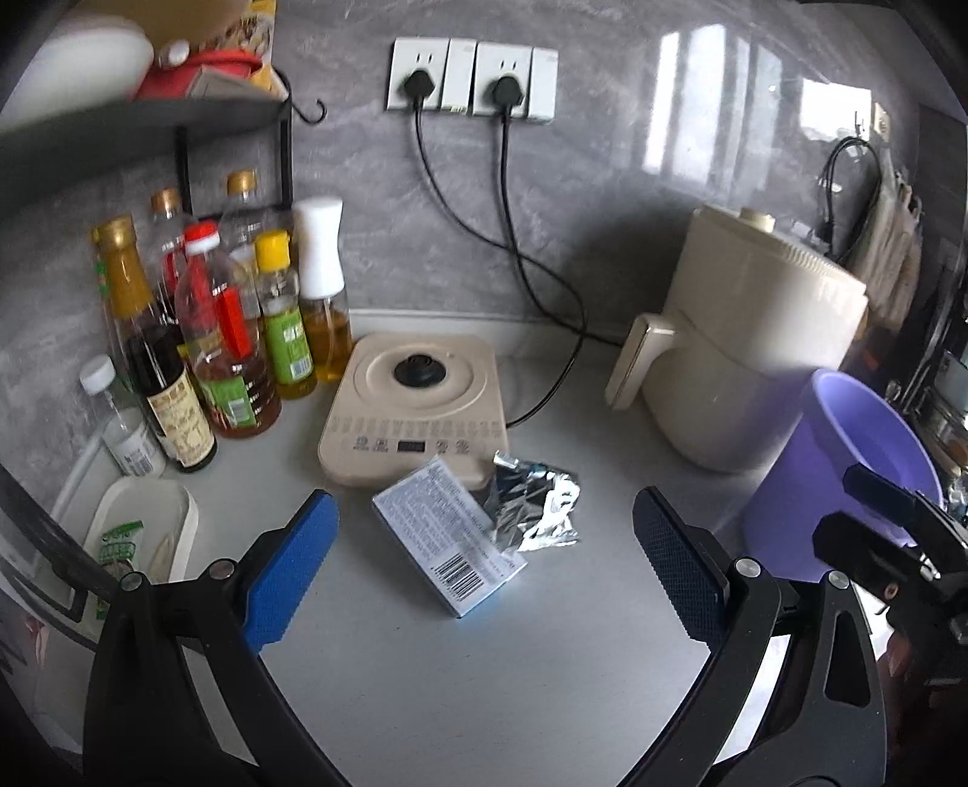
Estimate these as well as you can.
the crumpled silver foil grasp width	7.1 cm
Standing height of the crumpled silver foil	4.8 cm
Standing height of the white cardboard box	5.0 cm
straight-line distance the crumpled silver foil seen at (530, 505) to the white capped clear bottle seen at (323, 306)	29.4 cm
